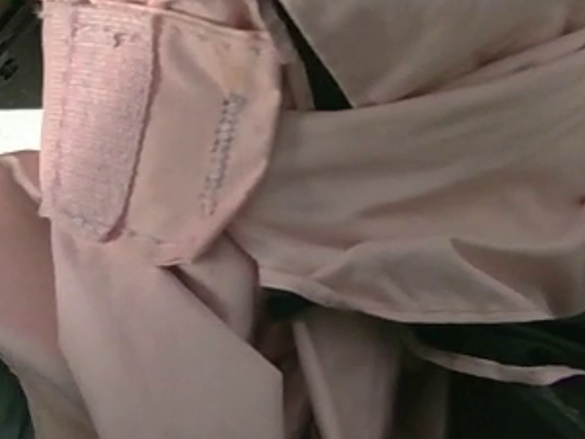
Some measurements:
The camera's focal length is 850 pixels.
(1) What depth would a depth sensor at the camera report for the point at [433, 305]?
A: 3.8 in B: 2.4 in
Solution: A: 3.8 in
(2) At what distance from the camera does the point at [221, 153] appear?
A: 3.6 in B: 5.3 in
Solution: A: 3.6 in
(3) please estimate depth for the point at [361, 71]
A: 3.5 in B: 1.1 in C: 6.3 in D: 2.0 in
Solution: A: 3.5 in
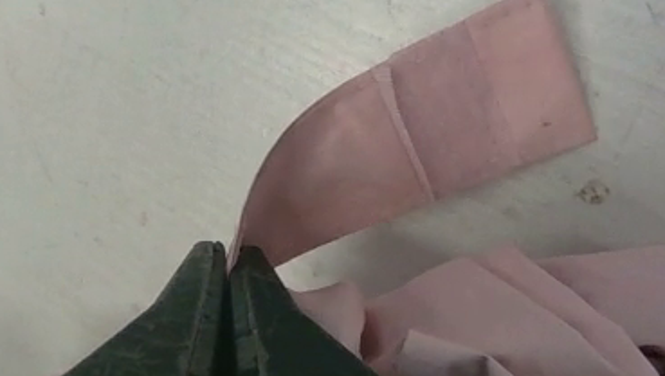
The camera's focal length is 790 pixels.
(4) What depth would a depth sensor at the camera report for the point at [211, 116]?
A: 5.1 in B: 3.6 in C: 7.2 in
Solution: C: 7.2 in
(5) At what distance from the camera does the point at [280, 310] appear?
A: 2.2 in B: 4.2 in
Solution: B: 4.2 in
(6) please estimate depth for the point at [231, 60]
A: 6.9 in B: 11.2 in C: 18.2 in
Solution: A: 6.9 in
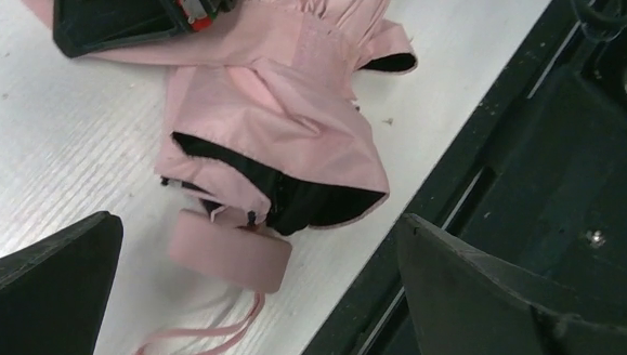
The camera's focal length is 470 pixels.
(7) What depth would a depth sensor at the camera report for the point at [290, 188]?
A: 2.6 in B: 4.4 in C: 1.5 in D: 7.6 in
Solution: D: 7.6 in
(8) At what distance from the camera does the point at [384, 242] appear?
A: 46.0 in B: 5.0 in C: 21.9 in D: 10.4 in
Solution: D: 10.4 in
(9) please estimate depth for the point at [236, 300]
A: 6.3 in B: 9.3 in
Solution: B: 9.3 in
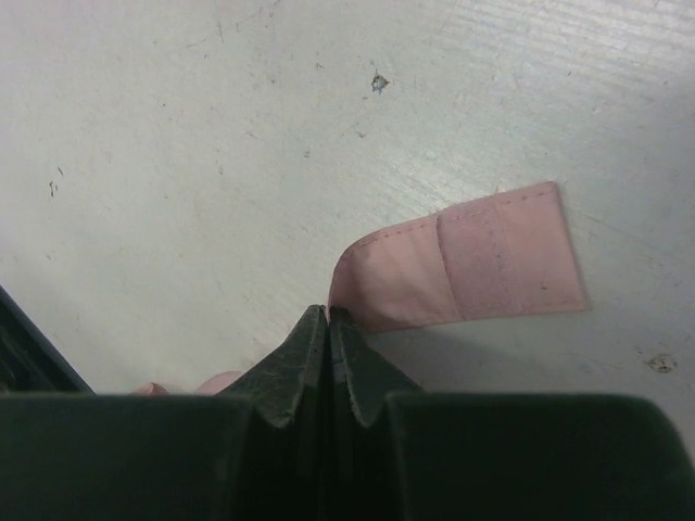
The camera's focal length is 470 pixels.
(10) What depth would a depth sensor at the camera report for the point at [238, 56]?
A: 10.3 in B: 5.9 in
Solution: B: 5.9 in
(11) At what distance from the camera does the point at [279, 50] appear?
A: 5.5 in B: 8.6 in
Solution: A: 5.5 in
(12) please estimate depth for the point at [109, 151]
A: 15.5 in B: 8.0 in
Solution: B: 8.0 in
